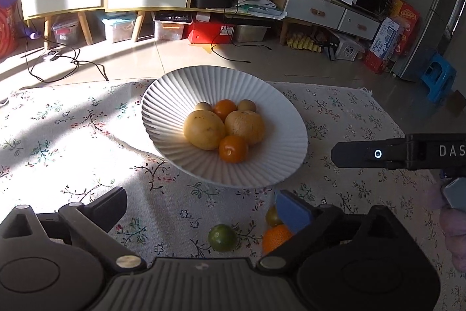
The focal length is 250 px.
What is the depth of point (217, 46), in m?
1.20
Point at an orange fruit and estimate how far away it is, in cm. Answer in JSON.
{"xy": [233, 148], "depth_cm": 25.6}
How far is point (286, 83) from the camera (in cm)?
44.5
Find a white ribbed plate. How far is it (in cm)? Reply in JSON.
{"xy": [169, 100], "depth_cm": 31.2}
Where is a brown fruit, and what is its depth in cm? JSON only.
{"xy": [246, 125], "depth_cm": 27.6}
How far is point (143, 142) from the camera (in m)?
0.28
